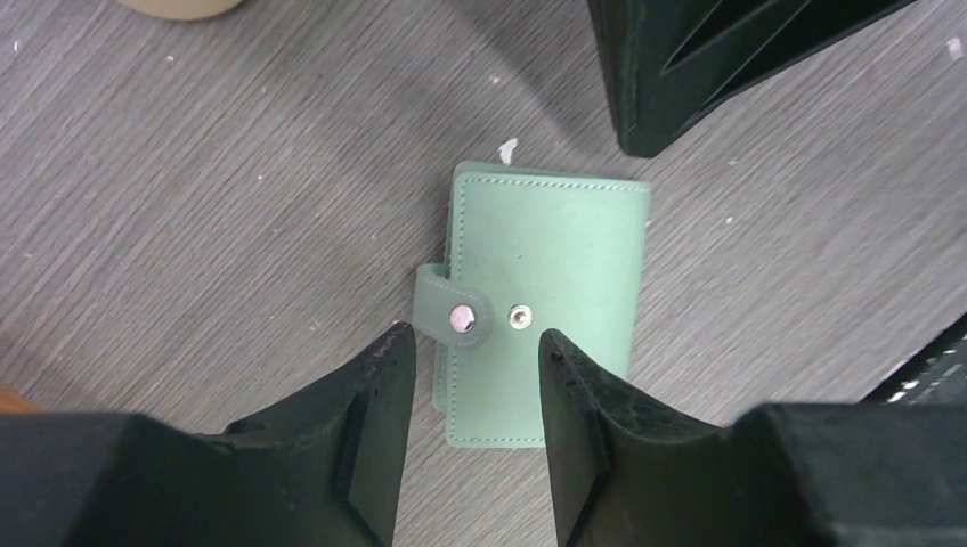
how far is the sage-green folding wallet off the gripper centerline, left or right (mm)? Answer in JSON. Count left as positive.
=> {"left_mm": -23}
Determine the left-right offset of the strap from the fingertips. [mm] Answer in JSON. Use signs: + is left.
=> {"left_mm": 12}
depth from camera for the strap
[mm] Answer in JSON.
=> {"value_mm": 174}
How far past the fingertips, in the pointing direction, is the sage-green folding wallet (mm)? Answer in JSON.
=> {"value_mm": 34}
